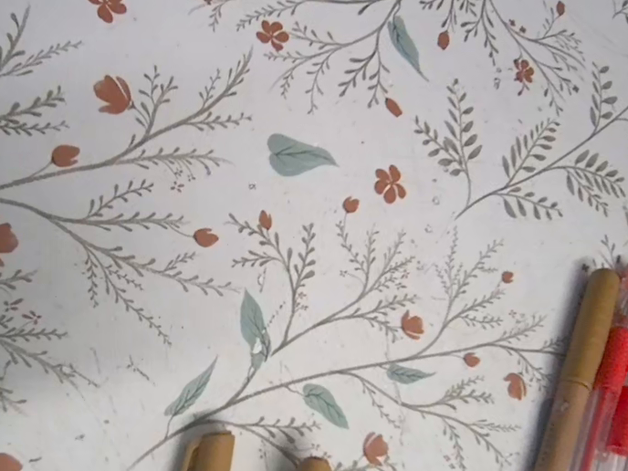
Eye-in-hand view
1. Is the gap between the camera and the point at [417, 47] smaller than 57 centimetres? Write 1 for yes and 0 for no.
1
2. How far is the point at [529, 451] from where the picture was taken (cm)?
28.1 centimetres
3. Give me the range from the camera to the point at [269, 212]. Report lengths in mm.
258 millimetres
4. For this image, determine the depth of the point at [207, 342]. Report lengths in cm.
22.8 centimetres
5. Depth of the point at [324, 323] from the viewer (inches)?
10.0 inches
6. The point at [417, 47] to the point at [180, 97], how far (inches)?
4.9 inches
